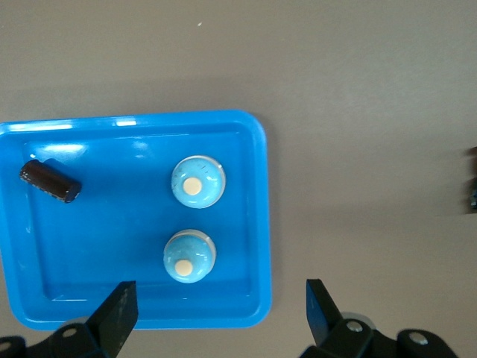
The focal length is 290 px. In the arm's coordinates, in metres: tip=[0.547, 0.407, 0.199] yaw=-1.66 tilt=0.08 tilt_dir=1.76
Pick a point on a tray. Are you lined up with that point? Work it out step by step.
Tray: pixel (68, 253)
Spot straight below the gripper: (241, 206)
Gap right in the picture ≈ -0.230 m
Gap up in the picture ≈ -0.062 m
Picture right, in the arm's axes = (cos(yaw), sin(yaw)) = (cos(-1.66), sin(-1.66)) = (-0.089, -0.996)
Picture up, in the arm's axes = (-sin(yaw), cos(yaw)) = (0.996, -0.089)
Move = gap right * picture right + gap up * picture up = -0.230 * (-0.089, -0.996) + (-0.062) * (0.996, -0.089) = (-0.041, 0.235) m
Target = tip + move = (0.547, 0.407) + (-0.041, 0.235) = (0.506, 0.642) m
Length of the move = sqrt((-0.041)^2 + 0.235^2) = 0.239 m
Lined up (within 0.02 m)? 0.239 >= 0.02, so no
